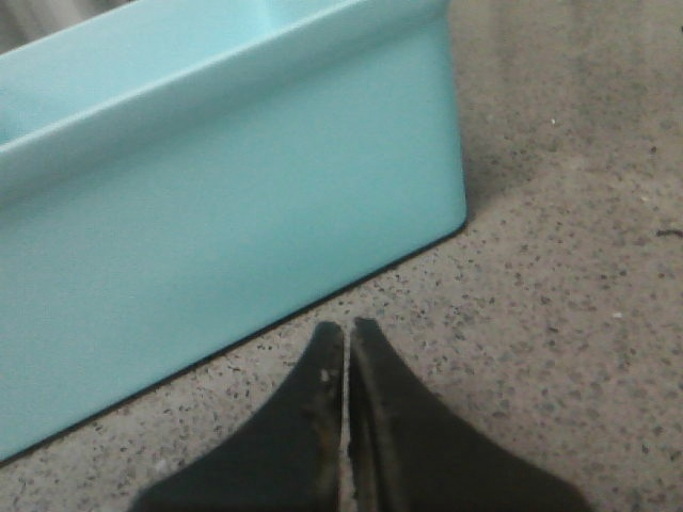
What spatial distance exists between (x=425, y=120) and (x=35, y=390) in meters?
0.159

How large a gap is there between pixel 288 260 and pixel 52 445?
0.108m

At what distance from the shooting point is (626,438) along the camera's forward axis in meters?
0.135

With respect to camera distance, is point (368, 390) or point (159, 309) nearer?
point (368, 390)

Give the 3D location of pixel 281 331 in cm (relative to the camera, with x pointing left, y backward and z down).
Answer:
(2.3, -20.2, 3.7)

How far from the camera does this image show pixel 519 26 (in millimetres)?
386

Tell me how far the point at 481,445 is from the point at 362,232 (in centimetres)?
13.2

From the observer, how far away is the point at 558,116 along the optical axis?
0.268 m

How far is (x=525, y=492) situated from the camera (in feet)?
0.173

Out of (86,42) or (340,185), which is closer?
(340,185)

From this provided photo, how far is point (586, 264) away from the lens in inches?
7.29

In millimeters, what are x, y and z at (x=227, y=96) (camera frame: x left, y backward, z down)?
(33, -151, -40)

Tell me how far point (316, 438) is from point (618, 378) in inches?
4.58

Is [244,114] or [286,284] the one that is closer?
[244,114]

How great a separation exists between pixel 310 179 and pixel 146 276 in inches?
2.40

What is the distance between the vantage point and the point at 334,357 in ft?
0.305

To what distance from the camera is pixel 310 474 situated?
57 millimetres

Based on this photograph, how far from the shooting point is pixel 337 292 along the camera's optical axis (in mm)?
210

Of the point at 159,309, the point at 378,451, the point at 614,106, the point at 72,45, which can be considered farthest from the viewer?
the point at 72,45

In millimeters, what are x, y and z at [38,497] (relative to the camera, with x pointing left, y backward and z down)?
(100, -174, 86)

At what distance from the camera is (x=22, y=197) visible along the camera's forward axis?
0.144m

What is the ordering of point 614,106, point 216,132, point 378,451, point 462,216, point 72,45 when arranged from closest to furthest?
1. point 378,451
2. point 216,132
3. point 462,216
4. point 614,106
5. point 72,45

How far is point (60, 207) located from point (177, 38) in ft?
0.958
